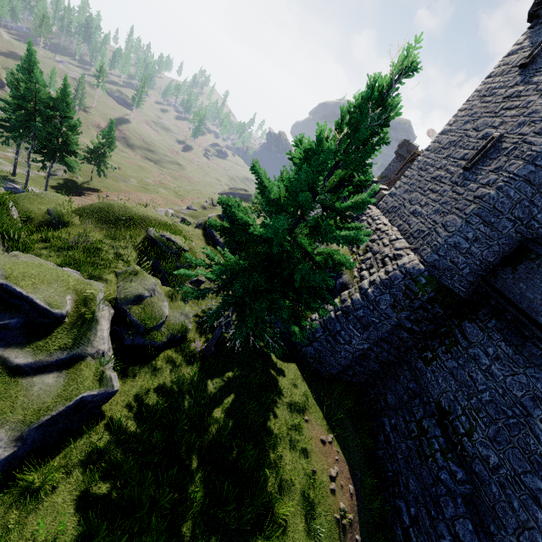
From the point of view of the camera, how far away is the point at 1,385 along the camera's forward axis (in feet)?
22.9

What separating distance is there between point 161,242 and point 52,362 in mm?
9127

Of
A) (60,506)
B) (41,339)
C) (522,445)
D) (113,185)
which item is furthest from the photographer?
(113,185)

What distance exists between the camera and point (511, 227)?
12477 mm

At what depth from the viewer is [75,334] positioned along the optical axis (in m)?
8.39

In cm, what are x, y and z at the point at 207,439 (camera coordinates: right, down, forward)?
(-218, 585, 938)

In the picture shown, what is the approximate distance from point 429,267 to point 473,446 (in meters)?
7.94

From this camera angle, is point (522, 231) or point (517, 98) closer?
point (522, 231)

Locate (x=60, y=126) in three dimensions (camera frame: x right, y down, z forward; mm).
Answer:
(-22241, -15260, 28641)

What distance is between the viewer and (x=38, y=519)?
19.4 ft

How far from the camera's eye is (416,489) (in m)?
11.7

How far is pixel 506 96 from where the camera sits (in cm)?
1461

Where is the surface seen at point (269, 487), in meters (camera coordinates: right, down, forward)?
(-0.04, 7.22, 9.04)

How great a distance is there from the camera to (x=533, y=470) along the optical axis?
375 inches

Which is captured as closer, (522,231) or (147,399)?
(147,399)

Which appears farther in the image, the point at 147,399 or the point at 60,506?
the point at 147,399

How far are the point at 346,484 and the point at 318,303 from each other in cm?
763

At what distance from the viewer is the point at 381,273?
575 inches

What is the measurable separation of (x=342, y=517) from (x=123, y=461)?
7.72 metres

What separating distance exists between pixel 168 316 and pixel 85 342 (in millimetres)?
4029

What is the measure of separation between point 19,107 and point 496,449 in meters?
44.3

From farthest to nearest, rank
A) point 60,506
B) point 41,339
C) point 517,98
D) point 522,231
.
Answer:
point 517,98 > point 522,231 > point 41,339 > point 60,506

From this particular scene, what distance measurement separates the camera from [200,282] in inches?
647
